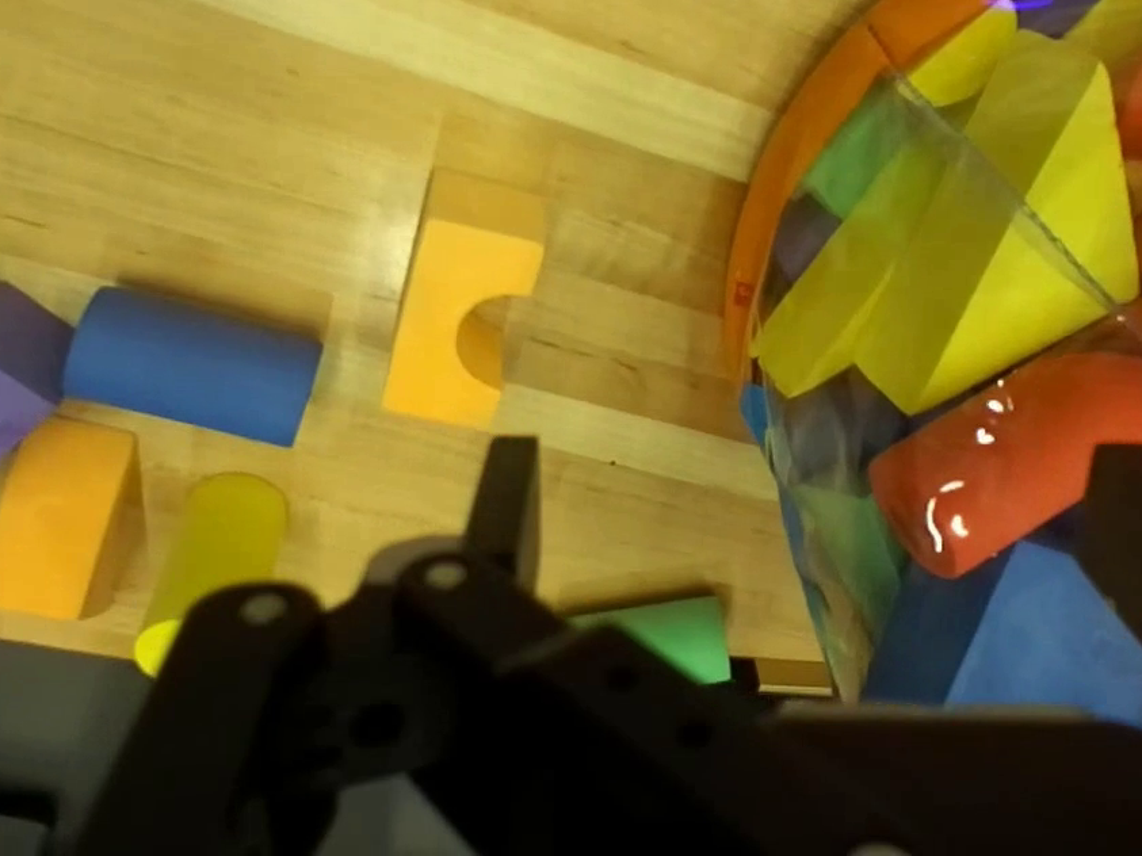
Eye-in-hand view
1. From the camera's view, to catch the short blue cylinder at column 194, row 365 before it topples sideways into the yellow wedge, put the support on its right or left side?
Right.
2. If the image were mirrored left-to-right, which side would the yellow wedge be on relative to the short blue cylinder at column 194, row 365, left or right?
Left.
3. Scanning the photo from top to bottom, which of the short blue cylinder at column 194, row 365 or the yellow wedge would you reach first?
The yellow wedge.
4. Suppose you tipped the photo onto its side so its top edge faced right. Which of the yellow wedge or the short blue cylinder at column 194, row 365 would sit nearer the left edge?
The short blue cylinder.
